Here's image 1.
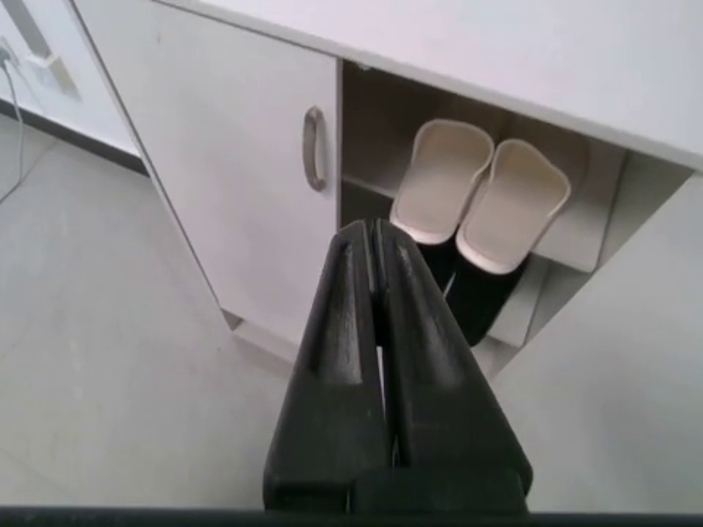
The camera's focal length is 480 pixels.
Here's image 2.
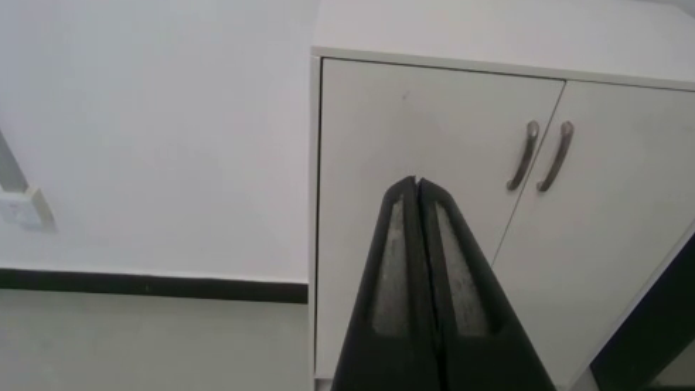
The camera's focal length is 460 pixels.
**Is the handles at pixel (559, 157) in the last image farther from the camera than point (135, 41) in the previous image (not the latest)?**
yes

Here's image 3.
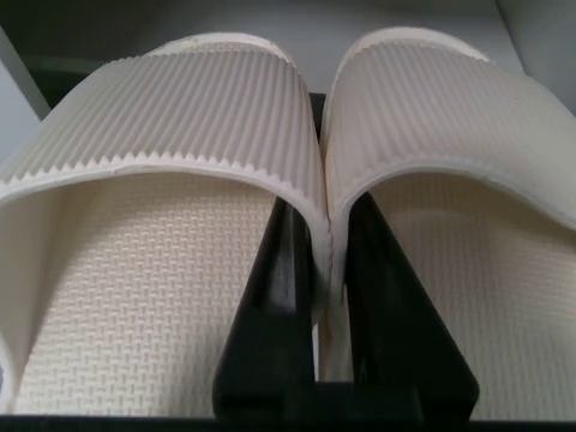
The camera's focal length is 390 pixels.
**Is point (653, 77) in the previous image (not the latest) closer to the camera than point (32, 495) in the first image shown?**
yes

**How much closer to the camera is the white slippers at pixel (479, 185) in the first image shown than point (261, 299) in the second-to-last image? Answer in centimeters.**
65.7

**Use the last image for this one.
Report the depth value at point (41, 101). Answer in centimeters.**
21.0

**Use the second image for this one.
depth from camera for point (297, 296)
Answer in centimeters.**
121.8

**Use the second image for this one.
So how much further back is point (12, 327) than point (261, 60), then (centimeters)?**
33.7

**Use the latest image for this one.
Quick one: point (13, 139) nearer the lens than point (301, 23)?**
yes

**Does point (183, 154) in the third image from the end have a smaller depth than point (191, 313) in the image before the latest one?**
yes

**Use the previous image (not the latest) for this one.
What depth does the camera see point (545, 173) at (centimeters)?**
58.8

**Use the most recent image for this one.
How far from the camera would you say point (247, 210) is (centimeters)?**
13.4

